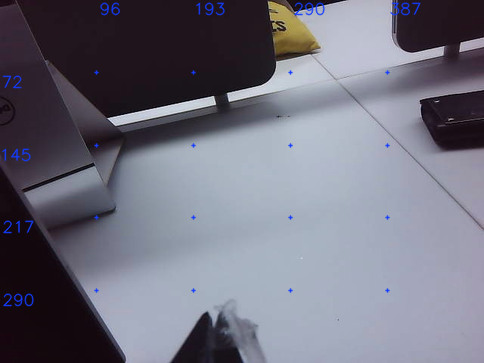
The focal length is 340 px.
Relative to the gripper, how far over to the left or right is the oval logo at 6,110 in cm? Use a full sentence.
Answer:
The left/right displacement of the oval logo at 6,110 relative to the tool tip is 21.4 cm left.
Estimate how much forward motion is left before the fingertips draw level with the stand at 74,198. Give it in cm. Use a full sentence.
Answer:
The approach-axis offset between the TCP and the stand at 74,198 is 24.2 cm.
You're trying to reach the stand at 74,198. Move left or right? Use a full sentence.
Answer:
The stand at 74,198 is positioned to the gripper's left.
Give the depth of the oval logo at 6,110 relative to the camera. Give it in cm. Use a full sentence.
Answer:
From the viewpoint of this photo, the oval logo at 6,110 is 31.3 cm away.
